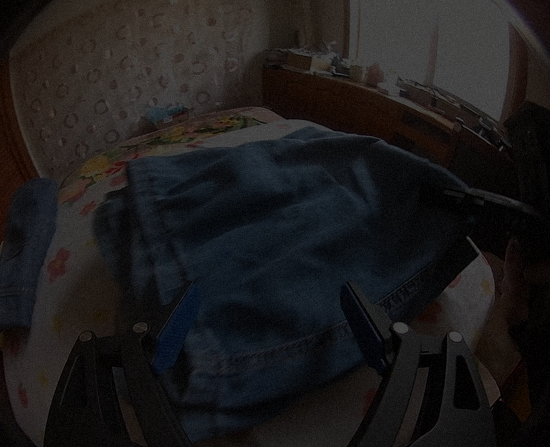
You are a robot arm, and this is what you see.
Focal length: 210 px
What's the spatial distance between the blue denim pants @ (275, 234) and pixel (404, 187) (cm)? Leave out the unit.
13.4
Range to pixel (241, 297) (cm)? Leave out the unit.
12.6
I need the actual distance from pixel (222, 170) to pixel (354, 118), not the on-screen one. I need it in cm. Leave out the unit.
141.6
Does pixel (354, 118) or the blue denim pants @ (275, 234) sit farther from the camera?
pixel (354, 118)
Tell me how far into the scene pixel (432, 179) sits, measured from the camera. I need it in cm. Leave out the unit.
15.6
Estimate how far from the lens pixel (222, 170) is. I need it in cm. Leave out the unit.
19.1
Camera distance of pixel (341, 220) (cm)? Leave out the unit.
16.8
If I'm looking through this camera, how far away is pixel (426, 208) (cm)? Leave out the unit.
16.0
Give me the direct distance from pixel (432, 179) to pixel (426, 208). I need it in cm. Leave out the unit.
3.0
